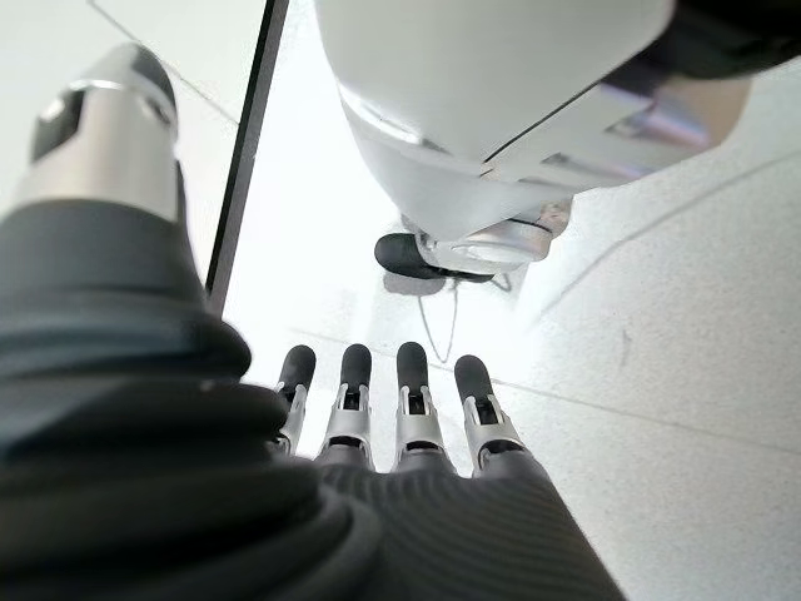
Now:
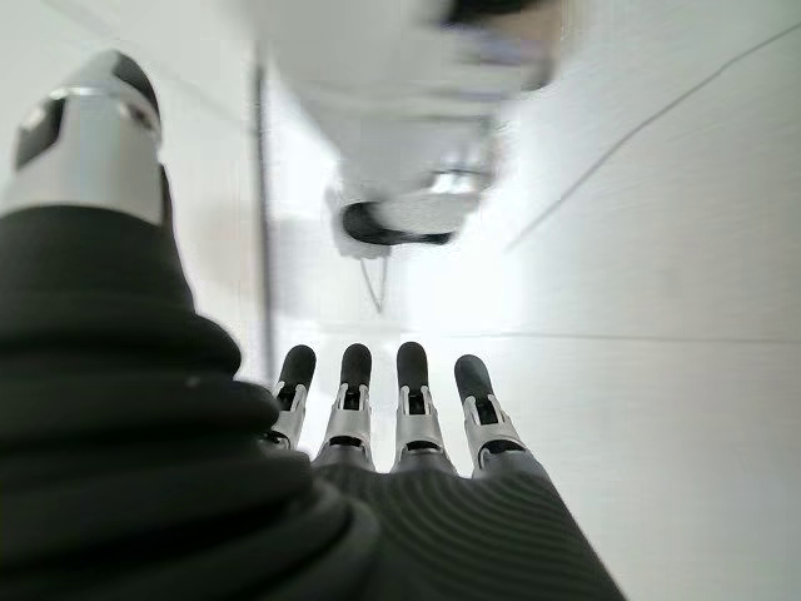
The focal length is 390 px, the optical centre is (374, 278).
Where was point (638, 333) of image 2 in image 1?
[584, 400]
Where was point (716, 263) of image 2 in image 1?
[681, 341]
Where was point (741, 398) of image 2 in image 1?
[691, 499]
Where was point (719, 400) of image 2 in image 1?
[664, 495]
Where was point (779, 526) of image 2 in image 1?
out of view
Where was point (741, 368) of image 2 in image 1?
[695, 464]
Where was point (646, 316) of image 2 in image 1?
[595, 382]
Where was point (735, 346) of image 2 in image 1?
[691, 437]
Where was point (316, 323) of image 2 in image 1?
[254, 320]
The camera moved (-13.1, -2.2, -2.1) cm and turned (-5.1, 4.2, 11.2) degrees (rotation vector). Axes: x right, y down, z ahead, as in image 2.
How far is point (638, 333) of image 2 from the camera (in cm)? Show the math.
In image 1: (584, 400)
Lens distortion: too large to triangulate
Depth ≈ 62.6 cm
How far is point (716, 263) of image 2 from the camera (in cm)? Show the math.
In image 1: (681, 341)
Lens distortion: too large to triangulate
Depth ≈ 61.3 cm
